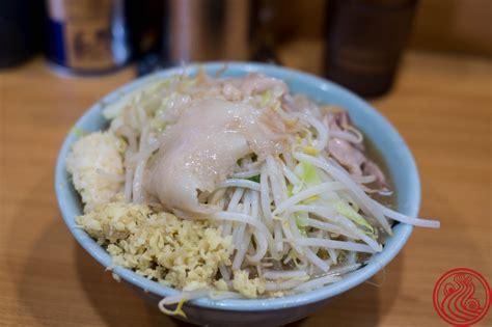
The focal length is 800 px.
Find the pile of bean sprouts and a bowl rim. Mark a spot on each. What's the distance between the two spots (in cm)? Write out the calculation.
Pile of bean sprouts: pixel (267, 189), depth ≈ 44.7 cm
Bowl rim: pixel (242, 304), depth ≈ 41.2 cm
Difference across the image ≈ 6.0 cm
Depth difference = 44.7 - 41.2 = 3.5 cm
Distance = √(difference across the image² + depth difference²) = √(6.0² + 3.5²) = 6.9 cm
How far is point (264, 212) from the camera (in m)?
0.446
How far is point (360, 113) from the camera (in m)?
0.538
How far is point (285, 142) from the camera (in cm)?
46.3
